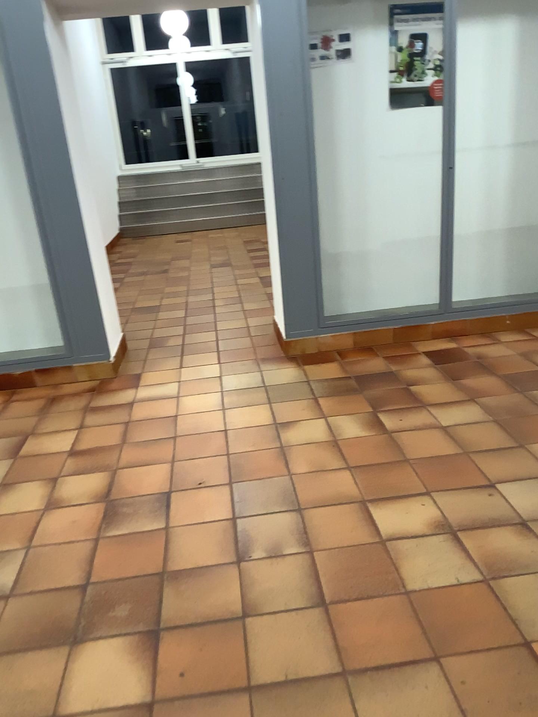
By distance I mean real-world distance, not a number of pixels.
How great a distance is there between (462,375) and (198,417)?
147cm

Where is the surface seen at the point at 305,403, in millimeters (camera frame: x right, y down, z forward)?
(199, 278, 3137)

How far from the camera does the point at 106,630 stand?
69.8 inches

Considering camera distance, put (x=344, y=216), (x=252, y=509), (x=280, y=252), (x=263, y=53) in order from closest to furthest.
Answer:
(x=252, y=509), (x=263, y=53), (x=280, y=252), (x=344, y=216)

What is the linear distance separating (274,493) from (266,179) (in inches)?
77.4

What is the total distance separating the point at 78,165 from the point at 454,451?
2685mm

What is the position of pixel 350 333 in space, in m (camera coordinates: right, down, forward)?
(0.56, -0.12, 4.03)

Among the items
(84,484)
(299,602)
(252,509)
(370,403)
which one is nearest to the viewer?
(299,602)

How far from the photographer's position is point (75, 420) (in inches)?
126

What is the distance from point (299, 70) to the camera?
11.5 ft

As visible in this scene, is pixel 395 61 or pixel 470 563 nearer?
pixel 470 563

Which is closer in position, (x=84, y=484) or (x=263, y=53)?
(x=84, y=484)

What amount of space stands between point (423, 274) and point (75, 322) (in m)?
2.36

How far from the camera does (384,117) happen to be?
3855 mm

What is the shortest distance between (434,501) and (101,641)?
4.11 ft

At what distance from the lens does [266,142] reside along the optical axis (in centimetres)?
342

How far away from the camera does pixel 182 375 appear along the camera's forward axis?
3.68 meters

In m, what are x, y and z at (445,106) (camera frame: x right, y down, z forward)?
(1.05, -1.44, 3.51)

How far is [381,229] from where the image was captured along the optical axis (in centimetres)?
409

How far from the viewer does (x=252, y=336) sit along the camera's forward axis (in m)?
4.26

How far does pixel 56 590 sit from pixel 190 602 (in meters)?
0.47

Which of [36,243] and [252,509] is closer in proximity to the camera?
[252,509]

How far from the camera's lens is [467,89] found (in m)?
3.85
